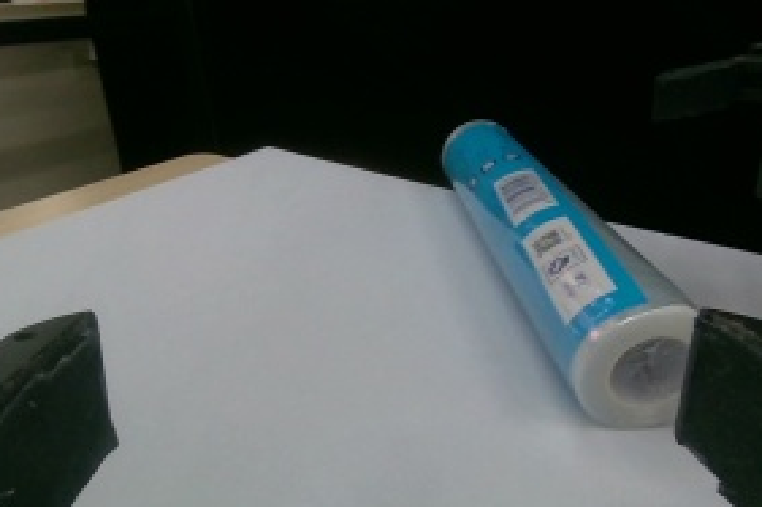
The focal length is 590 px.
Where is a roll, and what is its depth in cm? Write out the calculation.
Pixel: (551, 258)
Edges: (521, 303), (622, 239)
Size in the image = sqrt((622 - 521)^2 + (303 - 239)^2) = 120 px
True size ≈ 5.3 cm
Distance from the camera = focal length * true size / size in the image = 590 * 5.3 / 120 = 26.1 cm
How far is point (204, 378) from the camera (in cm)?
26.9
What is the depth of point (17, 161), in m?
1.456
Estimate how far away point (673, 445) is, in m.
0.238
